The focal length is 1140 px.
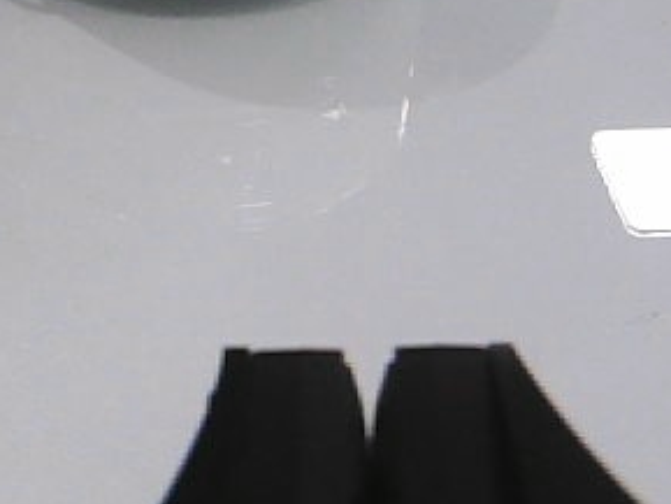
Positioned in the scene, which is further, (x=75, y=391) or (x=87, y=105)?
(x=87, y=105)

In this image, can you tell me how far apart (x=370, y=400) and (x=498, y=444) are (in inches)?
11.63

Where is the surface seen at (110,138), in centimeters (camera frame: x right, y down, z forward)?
(-9.9, -5.0, 50.3)

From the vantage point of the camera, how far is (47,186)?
0.477 meters

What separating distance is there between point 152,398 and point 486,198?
0.168 metres

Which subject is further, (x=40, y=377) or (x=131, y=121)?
(x=131, y=121)

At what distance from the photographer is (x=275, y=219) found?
18.35 inches

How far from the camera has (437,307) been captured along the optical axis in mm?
432

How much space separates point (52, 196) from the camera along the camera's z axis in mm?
473

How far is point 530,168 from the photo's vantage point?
0.497 meters

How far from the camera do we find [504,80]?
21.55 inches

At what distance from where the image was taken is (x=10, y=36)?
0.564 metres

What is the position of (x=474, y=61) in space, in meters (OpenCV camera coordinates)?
(0.069, -0.094, 0.559)

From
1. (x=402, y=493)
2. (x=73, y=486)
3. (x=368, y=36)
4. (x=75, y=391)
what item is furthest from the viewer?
(x=368, y=36)

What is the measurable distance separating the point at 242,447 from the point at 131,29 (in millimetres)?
498

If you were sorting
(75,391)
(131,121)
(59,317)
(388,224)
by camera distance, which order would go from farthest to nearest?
(131,121) > (388,224) > (59,317) > (75,391)

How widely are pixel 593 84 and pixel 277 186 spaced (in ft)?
0.566

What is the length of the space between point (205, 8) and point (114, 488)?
297 mm

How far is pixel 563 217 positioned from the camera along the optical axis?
47.4 centimetres

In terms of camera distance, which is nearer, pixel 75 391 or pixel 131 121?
pixel 75 391

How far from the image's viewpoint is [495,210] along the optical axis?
0.475 m

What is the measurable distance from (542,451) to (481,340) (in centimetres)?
32.5

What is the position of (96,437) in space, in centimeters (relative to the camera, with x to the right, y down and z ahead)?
(-7.7, 5.9, 38.2)
